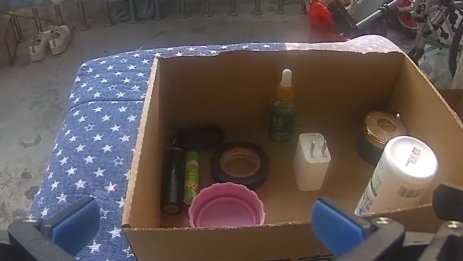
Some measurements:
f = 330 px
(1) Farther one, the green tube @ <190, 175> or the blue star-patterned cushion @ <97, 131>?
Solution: blue star-patterned cushion
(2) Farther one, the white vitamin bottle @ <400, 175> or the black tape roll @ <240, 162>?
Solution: black tape roll
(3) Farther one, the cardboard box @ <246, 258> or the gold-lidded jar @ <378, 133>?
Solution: gold-lidded jar
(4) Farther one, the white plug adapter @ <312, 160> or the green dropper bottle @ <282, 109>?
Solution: green dropper bottle
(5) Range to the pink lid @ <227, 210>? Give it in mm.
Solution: 368
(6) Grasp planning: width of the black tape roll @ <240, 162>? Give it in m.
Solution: 0.074
